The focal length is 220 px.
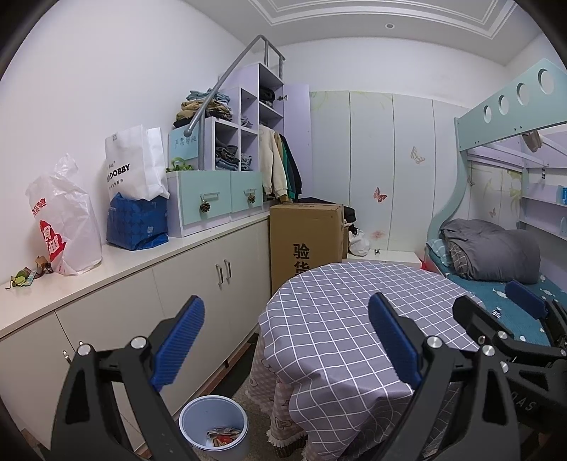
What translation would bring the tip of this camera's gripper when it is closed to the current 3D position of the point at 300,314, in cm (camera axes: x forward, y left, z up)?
(33.8, -3.4, -13.9)

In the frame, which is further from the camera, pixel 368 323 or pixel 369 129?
pixel 369 129

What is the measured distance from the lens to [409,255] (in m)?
1.693

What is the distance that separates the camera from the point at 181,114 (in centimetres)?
105.7

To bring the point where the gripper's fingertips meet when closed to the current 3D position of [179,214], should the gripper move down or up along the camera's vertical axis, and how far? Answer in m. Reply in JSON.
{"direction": "up", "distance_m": 0.132}

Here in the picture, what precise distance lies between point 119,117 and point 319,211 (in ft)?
4.202

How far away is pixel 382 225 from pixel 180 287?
170.3cm

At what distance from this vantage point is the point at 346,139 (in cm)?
176.4

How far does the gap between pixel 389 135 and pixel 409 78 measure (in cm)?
68.7

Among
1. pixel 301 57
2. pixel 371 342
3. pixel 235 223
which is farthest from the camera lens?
pixel 301 57

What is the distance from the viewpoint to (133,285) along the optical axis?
1.810 feet

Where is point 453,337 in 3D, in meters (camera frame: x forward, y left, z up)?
(0.312, -0.347, -0.208)

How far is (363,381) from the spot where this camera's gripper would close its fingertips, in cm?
26.2

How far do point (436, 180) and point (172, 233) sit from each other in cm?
202.8

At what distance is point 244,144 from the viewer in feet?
4.712

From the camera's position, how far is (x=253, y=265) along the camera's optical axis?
1.304 meters

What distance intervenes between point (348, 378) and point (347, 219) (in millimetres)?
1602

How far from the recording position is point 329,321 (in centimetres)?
43.7

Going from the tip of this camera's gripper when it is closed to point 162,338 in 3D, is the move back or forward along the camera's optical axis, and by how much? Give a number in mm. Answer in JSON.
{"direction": "back", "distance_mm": 58}

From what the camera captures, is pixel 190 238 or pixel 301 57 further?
pixel 301 57

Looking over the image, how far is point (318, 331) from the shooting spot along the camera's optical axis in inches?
16.01

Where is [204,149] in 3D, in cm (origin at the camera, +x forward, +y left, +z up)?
(100.0, 41.4, 44.6)

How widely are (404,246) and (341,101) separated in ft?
4.808

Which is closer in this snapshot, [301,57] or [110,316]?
[110,316]

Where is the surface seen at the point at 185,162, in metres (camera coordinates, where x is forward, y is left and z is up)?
(1.069, 0.555, 0.414)

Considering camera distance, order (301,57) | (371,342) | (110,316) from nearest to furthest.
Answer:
(371,342) → (110,316) → (301,57)

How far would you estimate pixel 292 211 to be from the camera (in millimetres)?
1345
